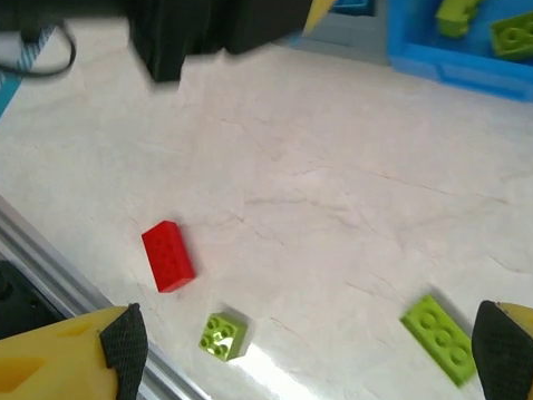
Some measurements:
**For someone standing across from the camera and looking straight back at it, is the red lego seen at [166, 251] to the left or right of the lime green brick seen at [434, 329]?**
Right

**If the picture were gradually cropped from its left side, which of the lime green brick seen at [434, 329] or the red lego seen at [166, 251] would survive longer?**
The lime green brick

